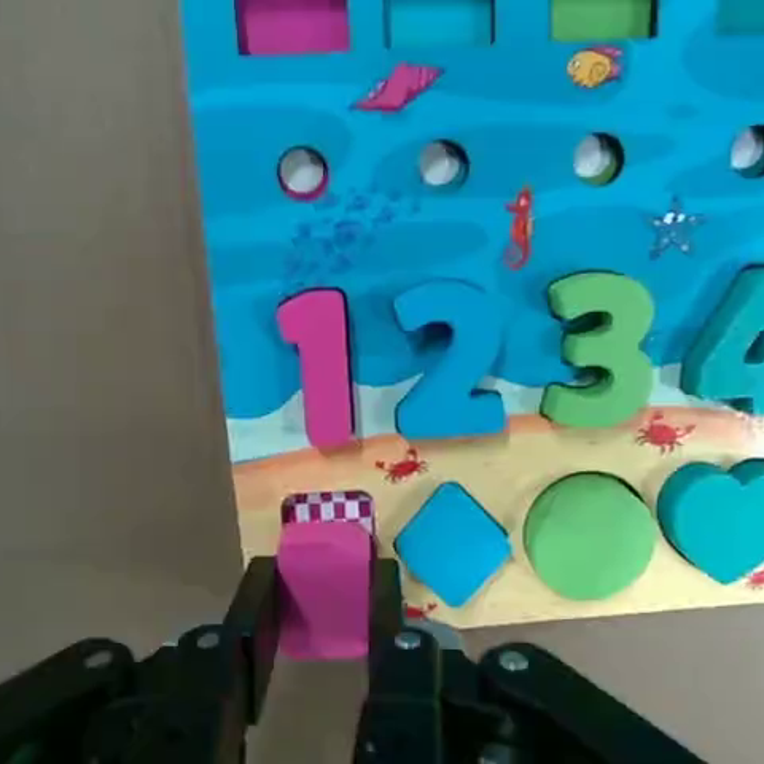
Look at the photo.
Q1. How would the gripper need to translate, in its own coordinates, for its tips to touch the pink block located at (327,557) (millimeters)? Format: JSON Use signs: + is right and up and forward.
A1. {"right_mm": 1, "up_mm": 12, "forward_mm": -8}

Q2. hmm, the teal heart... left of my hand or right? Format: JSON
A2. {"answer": "right"}

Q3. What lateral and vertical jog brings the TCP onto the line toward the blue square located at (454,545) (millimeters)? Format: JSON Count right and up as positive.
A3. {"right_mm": 34, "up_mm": 8}

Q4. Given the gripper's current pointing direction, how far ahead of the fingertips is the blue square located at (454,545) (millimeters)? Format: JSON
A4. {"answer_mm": 11}

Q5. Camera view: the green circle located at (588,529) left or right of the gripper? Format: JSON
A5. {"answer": "right"}

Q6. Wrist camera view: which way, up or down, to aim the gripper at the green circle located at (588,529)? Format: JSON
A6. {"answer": "up"}

